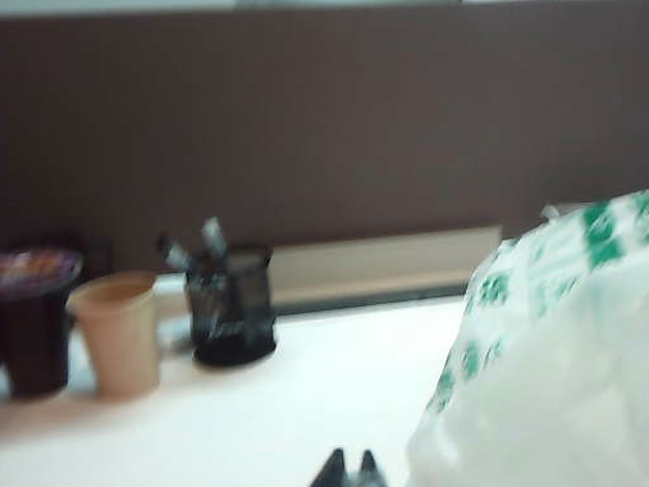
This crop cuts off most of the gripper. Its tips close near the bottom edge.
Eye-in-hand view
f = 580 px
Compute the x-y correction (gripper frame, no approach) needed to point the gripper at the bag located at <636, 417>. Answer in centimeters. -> right 12.7 centimeters, then down 14.9 centimeters
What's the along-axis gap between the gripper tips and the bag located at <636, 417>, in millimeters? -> 158 millimeters
